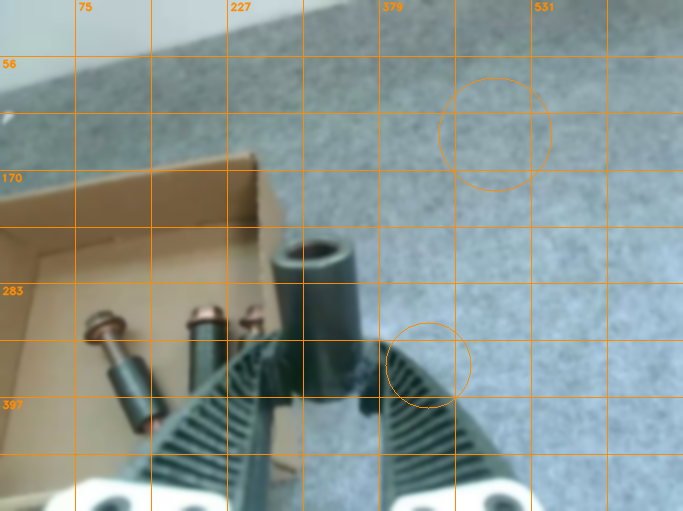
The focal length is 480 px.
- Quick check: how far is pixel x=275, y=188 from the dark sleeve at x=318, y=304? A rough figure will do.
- Estimated: 20 cm.
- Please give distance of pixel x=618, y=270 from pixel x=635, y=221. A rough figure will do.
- 3 cm or so.
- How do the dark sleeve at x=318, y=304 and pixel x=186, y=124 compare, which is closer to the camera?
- The dark sleeve at x=318, y=304 is closer.
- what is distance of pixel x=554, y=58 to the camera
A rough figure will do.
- Depth: 31 cm.
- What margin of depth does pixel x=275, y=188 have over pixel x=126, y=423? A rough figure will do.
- Depth difference is 6 cm.
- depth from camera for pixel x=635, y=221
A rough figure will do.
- About 25 cm.
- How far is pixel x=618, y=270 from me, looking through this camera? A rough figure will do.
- 24 cm or so.
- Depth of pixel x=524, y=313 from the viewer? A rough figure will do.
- About 24 cm.
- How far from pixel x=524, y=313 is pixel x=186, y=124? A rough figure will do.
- Just about 25 cm.
